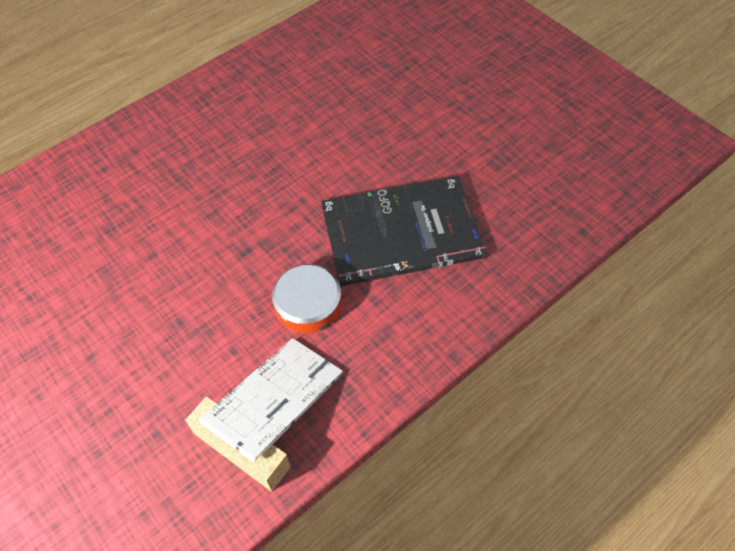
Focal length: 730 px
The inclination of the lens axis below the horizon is 58°.
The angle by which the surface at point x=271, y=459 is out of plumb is 90°.
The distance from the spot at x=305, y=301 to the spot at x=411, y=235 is 18cm.
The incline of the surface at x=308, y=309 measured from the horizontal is 0°.
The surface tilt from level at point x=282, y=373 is 20°.
